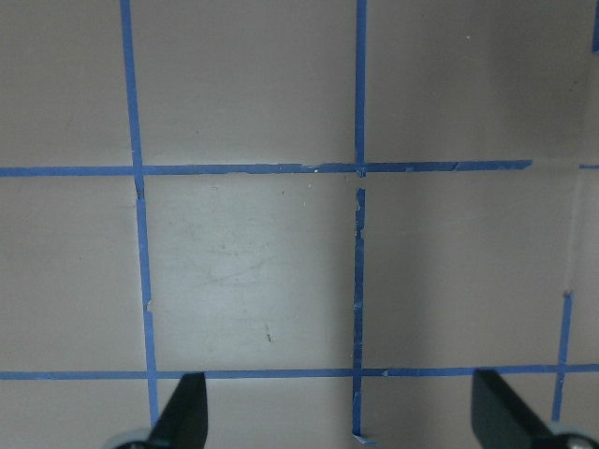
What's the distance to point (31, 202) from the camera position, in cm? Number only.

47.2

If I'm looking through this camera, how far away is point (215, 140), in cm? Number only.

46.1

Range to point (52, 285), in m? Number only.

0.489

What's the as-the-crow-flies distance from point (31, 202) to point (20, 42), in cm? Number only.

16.5

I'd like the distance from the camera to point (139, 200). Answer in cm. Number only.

47.2

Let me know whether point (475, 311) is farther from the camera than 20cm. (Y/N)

Y

